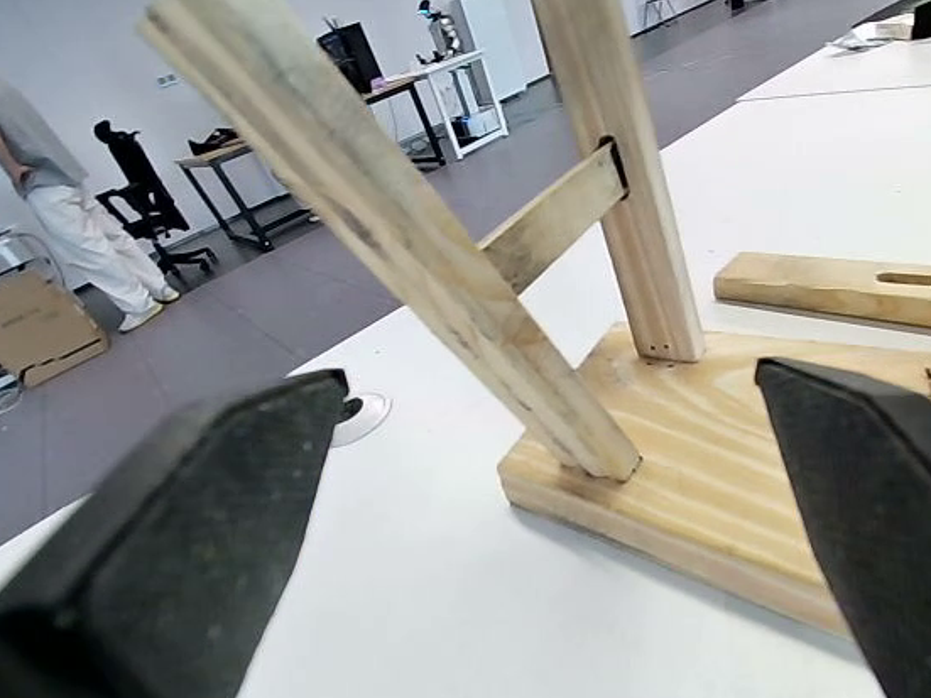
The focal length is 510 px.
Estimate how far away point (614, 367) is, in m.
0.29
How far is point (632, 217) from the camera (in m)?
0.23
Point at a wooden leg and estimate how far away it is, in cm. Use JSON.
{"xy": [289, 95], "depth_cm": 12.1}
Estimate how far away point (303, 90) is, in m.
0.12
